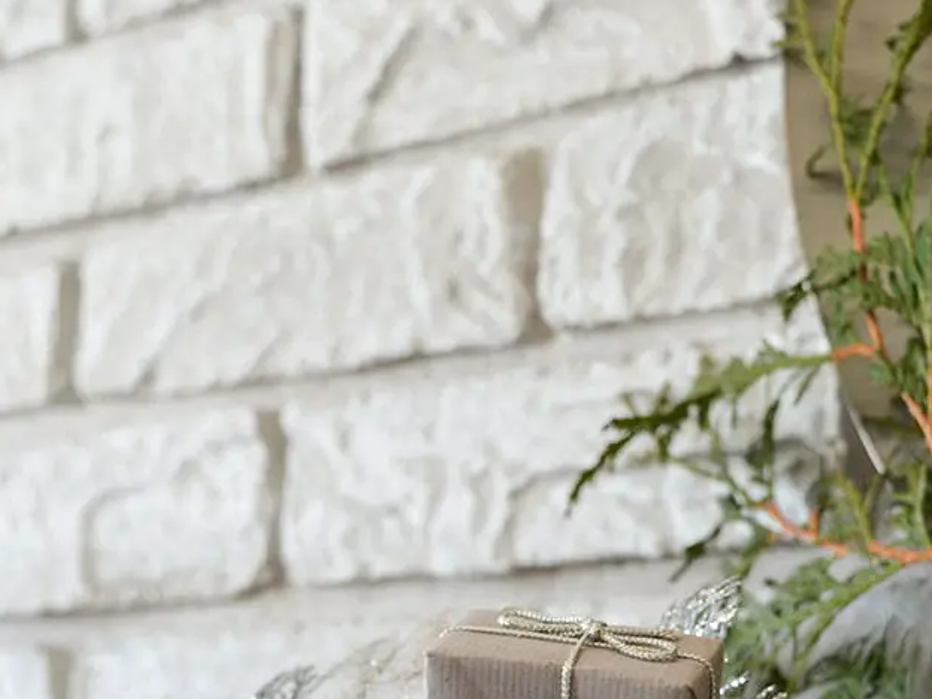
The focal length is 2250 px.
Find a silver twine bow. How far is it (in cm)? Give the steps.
Location: (580, 641)
Endpoints: (465, 628), (713, 687)
Span in the image = √((713 − 465)² + (687 − 628)²) = 255 px
Actual span ≈ 7.6 cm
Distance = focal length × actual span ÷ span in the image = 2250 × 7.6 ÷ 255 = 67.1 cm
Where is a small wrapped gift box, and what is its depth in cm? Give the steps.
Location: (568, 693)
Endpoints: (427, 693), (717, 689)
Span in the image = √((717 − 427)² + (693 − 689)²) = 290 px
Actual span ≈ 8.4 cm
Distance = focal length × actual span ÷ span in the image = 2250 × 8.4 ÷ 290 = 65.2 cm
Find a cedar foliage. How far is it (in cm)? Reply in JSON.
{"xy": [917, 439], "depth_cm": 83.8}
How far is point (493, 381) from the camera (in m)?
0.988
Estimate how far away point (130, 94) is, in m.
1.132
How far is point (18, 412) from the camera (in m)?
1.167
